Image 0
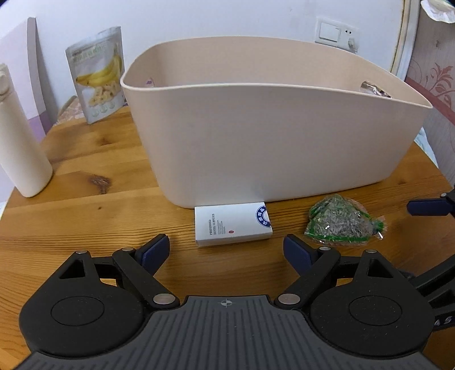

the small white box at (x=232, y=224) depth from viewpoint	16.6 cm
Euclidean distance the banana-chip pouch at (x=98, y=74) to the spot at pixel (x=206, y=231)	31.8 cm
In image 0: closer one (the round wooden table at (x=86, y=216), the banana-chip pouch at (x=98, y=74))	the round wooden table
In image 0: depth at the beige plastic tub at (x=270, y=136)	12.3 cm
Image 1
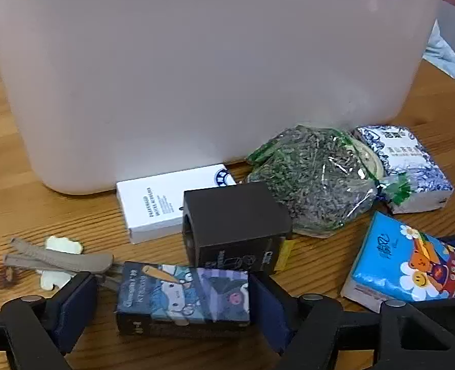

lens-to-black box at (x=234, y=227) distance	15.1 cm
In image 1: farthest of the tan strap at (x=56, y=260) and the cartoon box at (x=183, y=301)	the tan strap
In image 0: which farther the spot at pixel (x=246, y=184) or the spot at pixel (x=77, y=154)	the spot at pixel (x=77, y=154)
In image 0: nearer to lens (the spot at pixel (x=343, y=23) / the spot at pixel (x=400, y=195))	the spot at pixel (x=400, y=195)
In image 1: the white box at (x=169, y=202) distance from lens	18.6 cm
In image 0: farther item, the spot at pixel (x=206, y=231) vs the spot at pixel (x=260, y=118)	the spot at pixel (x=206, y=231)
